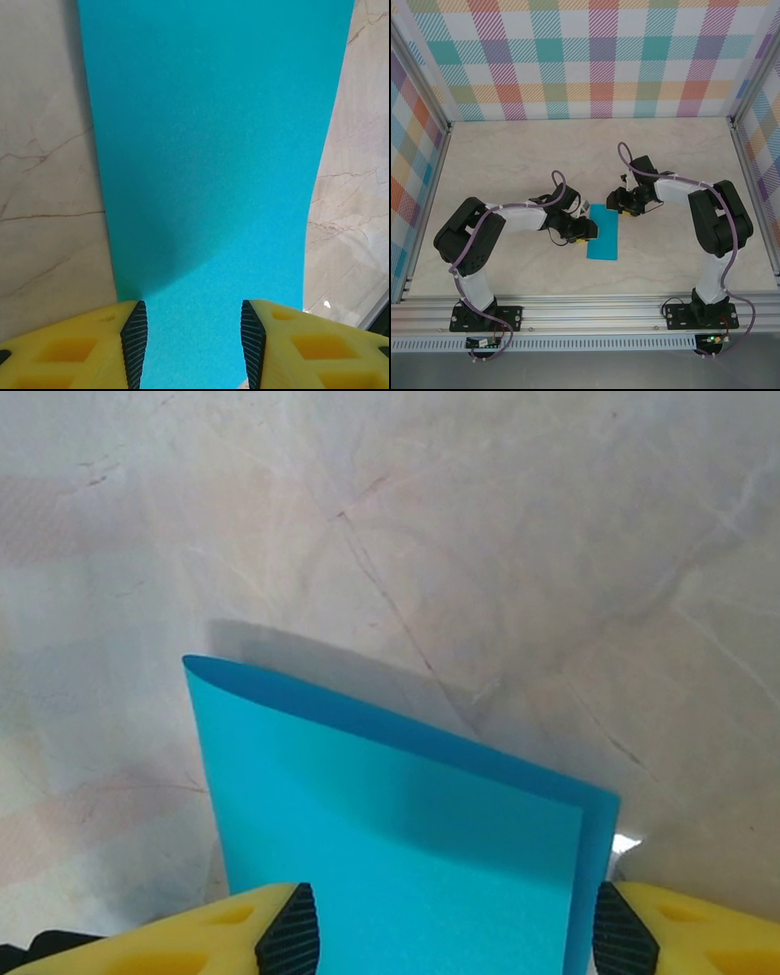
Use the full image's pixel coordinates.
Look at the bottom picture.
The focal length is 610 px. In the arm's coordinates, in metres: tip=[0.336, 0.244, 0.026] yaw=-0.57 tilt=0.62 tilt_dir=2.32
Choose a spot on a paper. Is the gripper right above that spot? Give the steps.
Paper: pixel (406, 840)
Going straight down, the gripper lands at: (492, 877)
Gap right in the picture ≈ -0.019 m
Gap up in the picture ≈ 0.001 m
Picture right, in the arm's axes = (cos(yaw), sin(yaw)) = (cos(-0.57), sin(-0.57)) = (0.842, -0.540)
Picture up, in the arm's axes = (-sin(yaw), cos(yaw)) = (0.540, 0.842)
Move = gap right · picture right + gap up · picture up = -0.019 · (0.842, -0.540) + 0.001 · (0.540, 0.842) = (-0.015, 0.011) m
Goal = tip + move = (0.336, 0.244) + (-0.015, 0.011) = (0.321, 0.255) m
Length of the move = √((-0.015)² + 0.011²) = 0.019 m
Lined up (within 0.02 m)? 0.019 < 0.02, so yes
